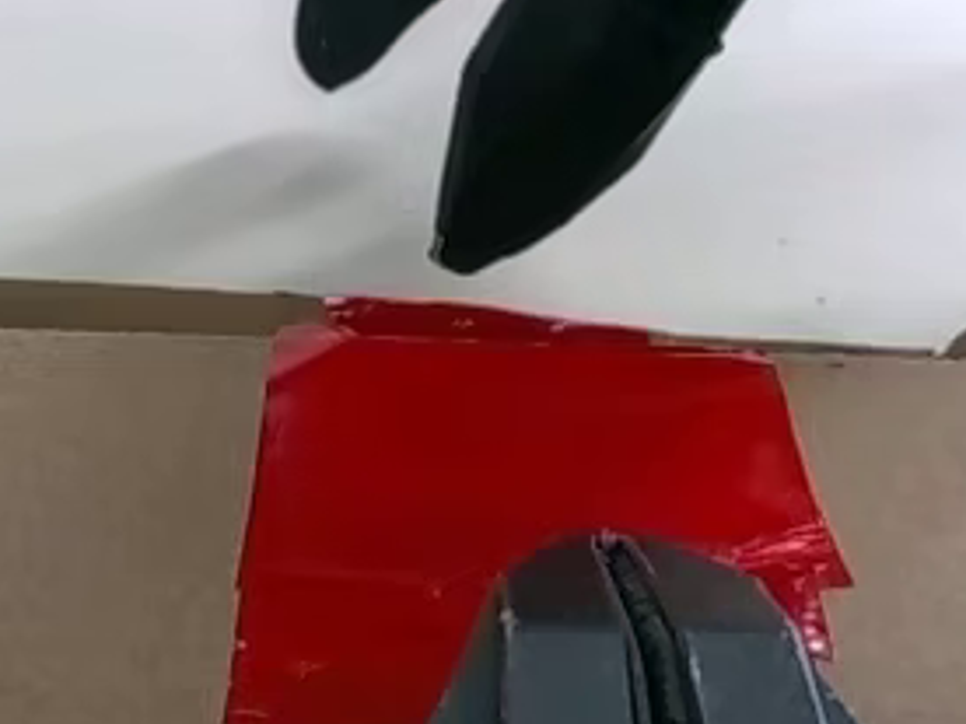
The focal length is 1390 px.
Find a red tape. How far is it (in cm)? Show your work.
Pixel: (509, 512)
Opposite edges: (248, 523), (810, 488)
Size in the image = √((810 - 248)² + (523 - 488)²) = 563 px
Actual size ≈ 4.9 cm
Distance from the camera = focal length · actual size / size in the image = 1390 · 4.9 / 563 = 12.1 cm
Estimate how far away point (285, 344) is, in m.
0.13
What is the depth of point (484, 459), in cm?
12.1
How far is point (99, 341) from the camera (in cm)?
13.0
